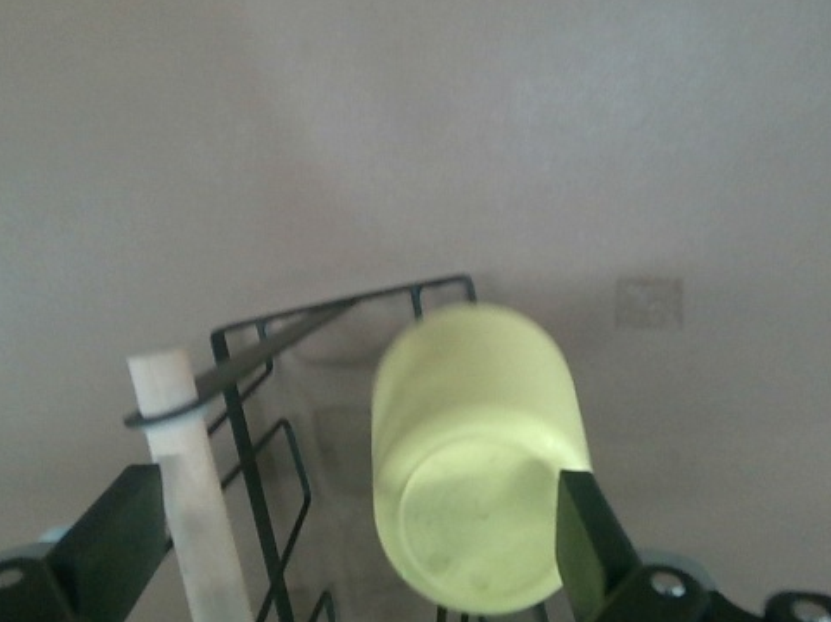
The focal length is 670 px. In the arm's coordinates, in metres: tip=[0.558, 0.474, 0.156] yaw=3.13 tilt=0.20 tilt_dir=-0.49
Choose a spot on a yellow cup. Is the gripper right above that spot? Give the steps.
Yellow cup: pixel (470, 467)
Where the gripper would land: (374, 472)
Gap right in the picture ~ 0.025 m
Gap up in the picture ~ 0.004 m
Picture right, in the arm's axes = (cos(yaw), sin(yaw)) = (cos(3.13), sin(3.13)) = (-1.000, 0.012)
Picture up, in the arm's axes = (-sin(yaw), cos(yaw)) = (-0.012, -1.000)
Move = gap right * picture right + gap up * picture up = 0.025 * (-1.000, 0.012) + 0.004 * (-0.012, -1.000) = (-0.025, -0.004) m
New position = tip + move = (0.558, 0.474) + (-0.025, -0.004) = (0.533, 0.470) m
Distance to move = sqrt((-0.025)**2 + (-0.004)**2) = 0.025 m
Lined up (within 0.02 m)? 0.025 >= 0.02, so no
